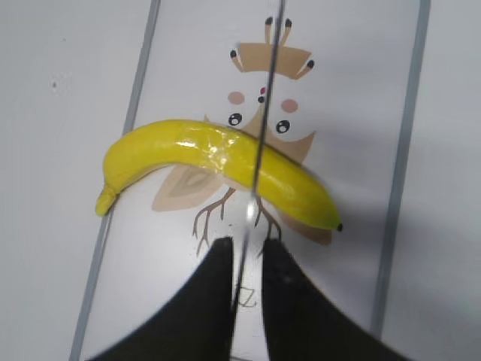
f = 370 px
> How much further along its pointing direction must the tool tip go to reach the level of the banana at (189, 147)? Don't use digits.
Fourteen centimetres
> On which side, left or right, of the fingers is the banana at (189, 147)?
Left
